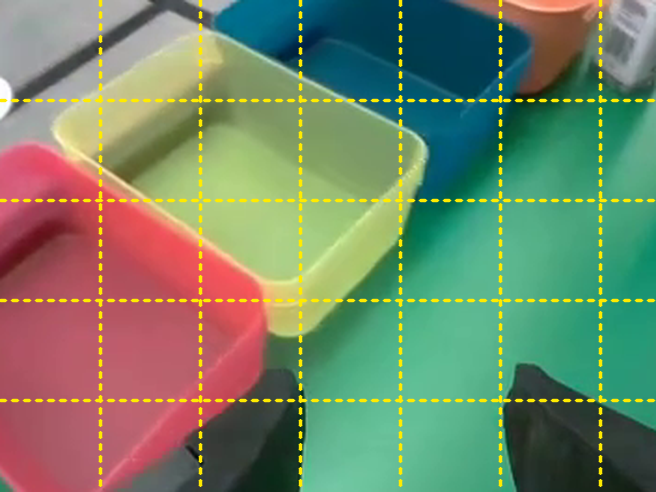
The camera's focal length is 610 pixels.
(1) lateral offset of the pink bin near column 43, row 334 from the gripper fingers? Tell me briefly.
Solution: About 18.0 cm to the left.
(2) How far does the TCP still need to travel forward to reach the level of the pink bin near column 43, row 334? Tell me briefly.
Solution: 21.0 cm in the pointing direction.
